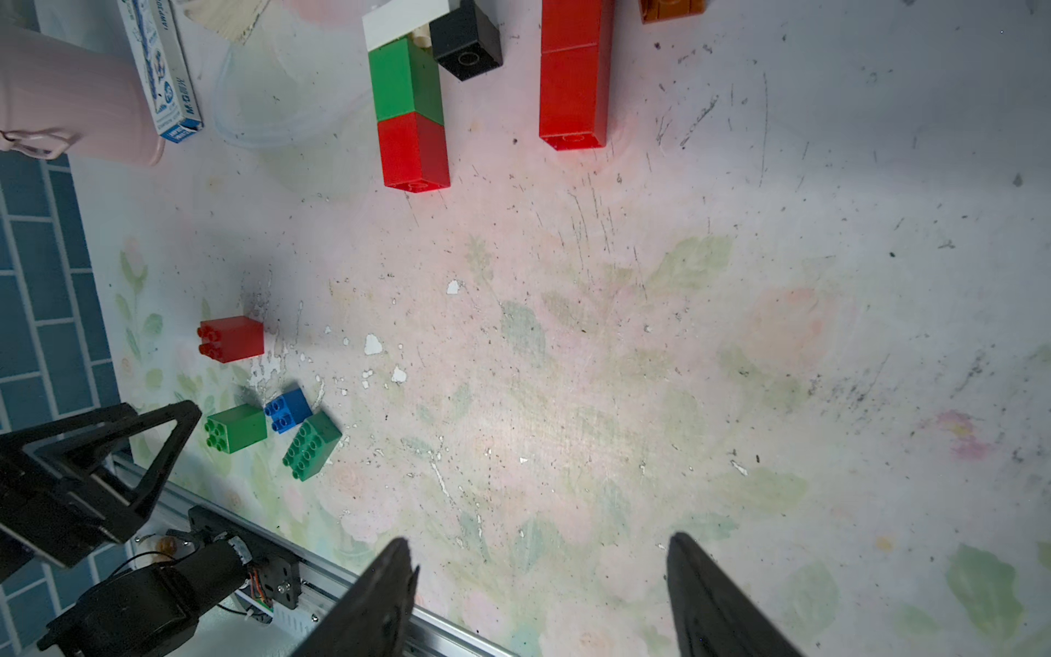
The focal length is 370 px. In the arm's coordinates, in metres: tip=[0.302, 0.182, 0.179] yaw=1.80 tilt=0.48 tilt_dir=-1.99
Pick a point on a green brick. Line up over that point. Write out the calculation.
Green brick: at (406, 87)
Spot straight below the gripper: (628, 375)
Error right in the picture ≈ -0.142 m
Error up in the picture ≈ 0.171 m
Picture right, in the arm's axes = (cos(yaw), sin(yaw)) = (cos(1.80), sin(1.80)) = (-0.227, 0.974)
Picture up, in the arm's axes = (-sin(yaw), cos(yaw)) = (-0.974, -0.227)
Move = error right × picture right + error up × picture up = -0.142 × (-0.227, 0.974) + 0.171 × (-0.974, -0.227) = (-0.134, -0.177) m
Target = tip + move = (0.302, 0.182) + (-0.134, -0.177) = (0.168, 0.005) m
Length of the move = √((-0.134)² + (-0.177)²) = 0.222 m
Lined up before the move (within 0.02 m)? 0.222 ≥ 0.02, so no
